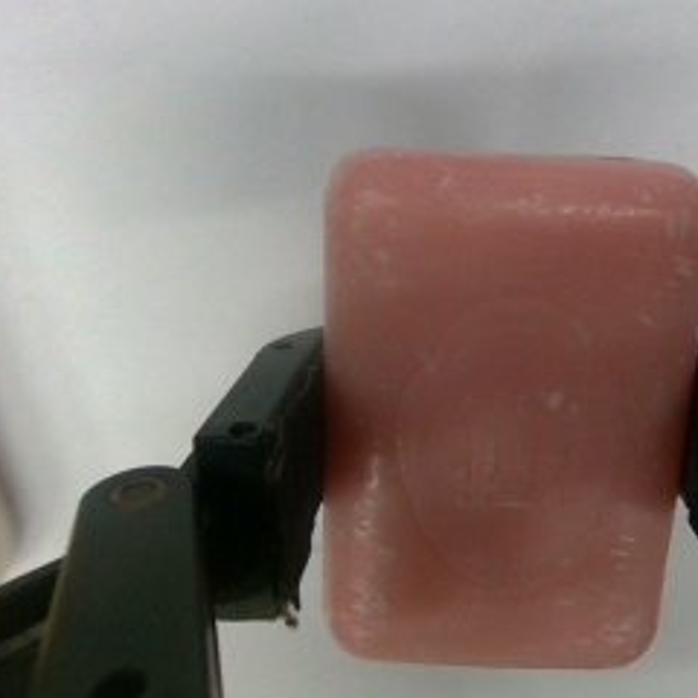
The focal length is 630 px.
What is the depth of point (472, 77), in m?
0.151
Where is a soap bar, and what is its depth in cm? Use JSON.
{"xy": [519, 263], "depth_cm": 7.6}
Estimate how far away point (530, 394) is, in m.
0.081
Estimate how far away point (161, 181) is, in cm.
15.5
